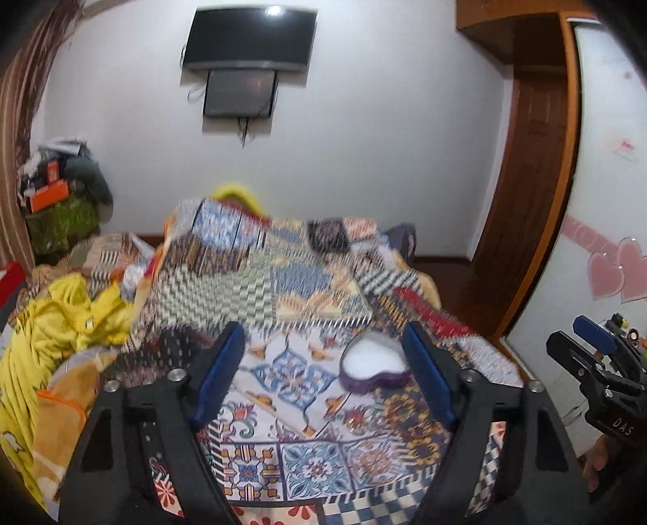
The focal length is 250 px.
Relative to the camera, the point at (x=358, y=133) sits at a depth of 55.7 in.
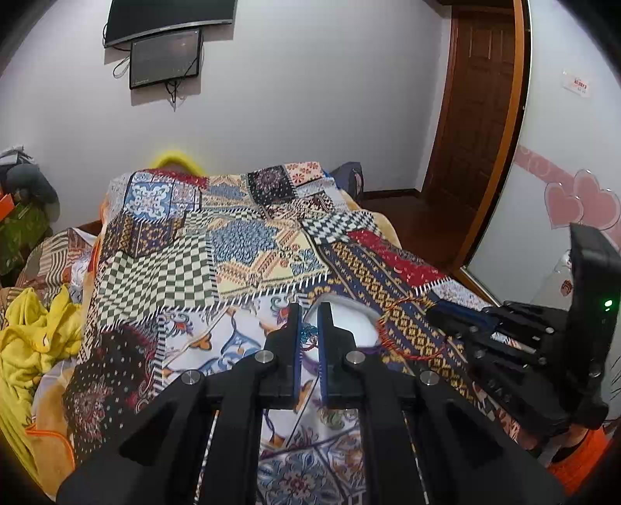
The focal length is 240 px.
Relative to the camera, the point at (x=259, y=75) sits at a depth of 42.5 in.
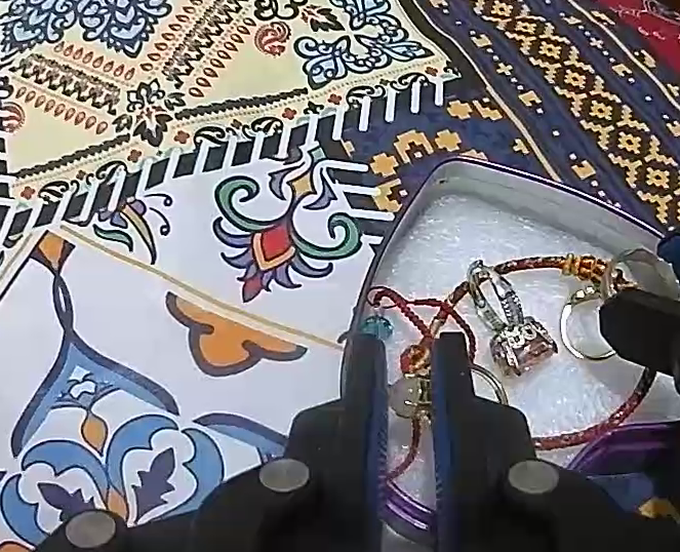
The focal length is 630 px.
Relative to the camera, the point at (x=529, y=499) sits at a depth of 3.0 in.
